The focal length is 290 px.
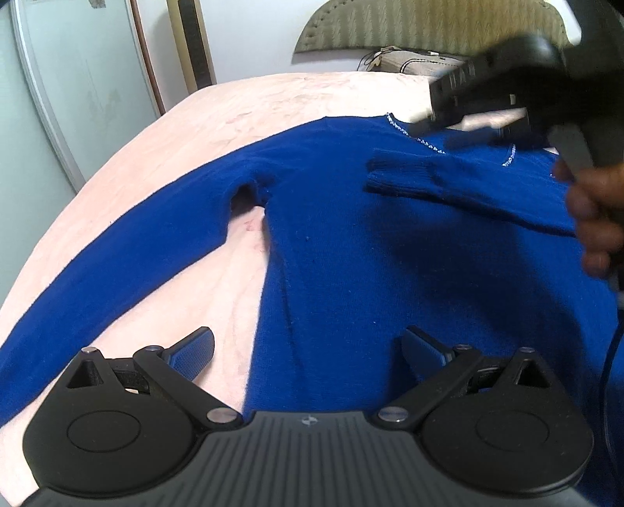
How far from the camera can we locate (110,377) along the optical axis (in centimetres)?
6.8

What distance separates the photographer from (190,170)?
28.0 cm

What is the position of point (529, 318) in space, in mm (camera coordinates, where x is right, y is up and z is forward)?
(135, -37, 138)

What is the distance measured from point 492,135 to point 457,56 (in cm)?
150.6

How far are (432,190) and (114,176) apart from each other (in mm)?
393

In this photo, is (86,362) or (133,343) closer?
(86,362)

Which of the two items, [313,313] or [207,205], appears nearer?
[313,313]

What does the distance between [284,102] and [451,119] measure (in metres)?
0.341

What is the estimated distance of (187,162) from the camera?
294mm

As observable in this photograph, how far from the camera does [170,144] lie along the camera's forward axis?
1.124ft

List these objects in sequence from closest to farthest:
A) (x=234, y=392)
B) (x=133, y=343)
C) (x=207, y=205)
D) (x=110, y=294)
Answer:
(x=234, y=392)
(x=133, y=343)
(x=110, y=294)
(x=207, y=205)

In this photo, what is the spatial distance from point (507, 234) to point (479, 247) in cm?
3.1

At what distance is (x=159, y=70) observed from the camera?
3.493 feet

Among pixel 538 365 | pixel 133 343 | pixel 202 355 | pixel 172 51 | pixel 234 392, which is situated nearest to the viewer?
pixel 538 365

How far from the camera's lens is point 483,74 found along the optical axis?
0.335 ft

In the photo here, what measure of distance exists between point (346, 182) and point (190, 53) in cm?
109.5

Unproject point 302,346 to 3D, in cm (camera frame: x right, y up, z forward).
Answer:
(-0.4, -4.7, 15.1)

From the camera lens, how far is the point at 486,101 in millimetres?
116

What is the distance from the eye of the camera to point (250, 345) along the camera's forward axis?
165 mm

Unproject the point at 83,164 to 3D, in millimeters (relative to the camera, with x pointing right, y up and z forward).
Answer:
(-740, 308, 702)

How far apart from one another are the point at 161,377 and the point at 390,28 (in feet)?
5.052

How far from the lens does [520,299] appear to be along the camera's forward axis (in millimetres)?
147

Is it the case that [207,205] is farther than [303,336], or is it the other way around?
[207,205]
